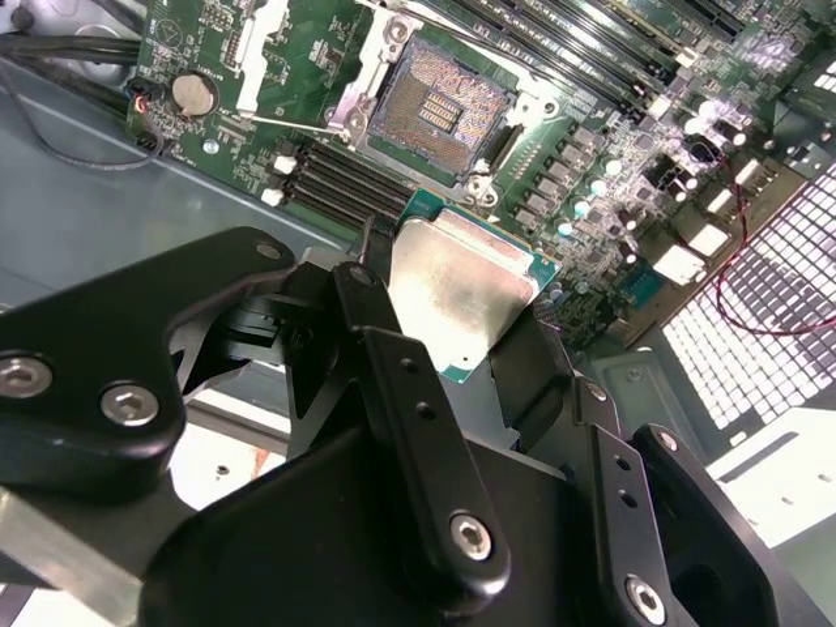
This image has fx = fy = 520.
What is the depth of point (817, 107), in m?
0.234
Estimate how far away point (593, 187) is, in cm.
27.4
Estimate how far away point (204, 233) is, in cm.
25.2
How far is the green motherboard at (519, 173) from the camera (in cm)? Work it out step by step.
Actual size ≈ 29.9 cm
Edges: (205, 173), (776, 173)
Apparent size = 776 - 205 = 571 px
Distance from the camera = focal length · actual size / apparent size = 520 · 29.9 / 571 = 27.2 cm
